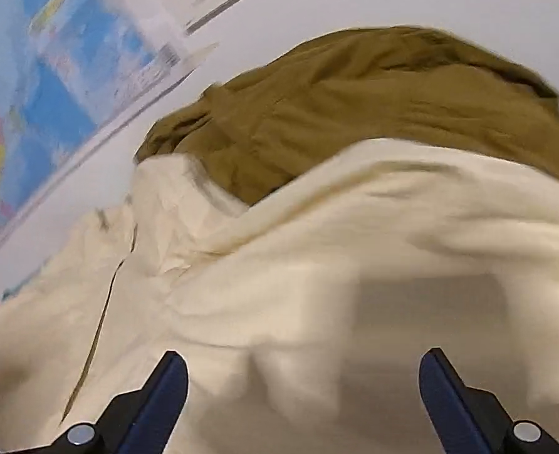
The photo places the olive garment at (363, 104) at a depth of twenty-nine centimetres.
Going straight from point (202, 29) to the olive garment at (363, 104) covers twenty-eight centimetres.
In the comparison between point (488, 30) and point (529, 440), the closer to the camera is point (529, 440).
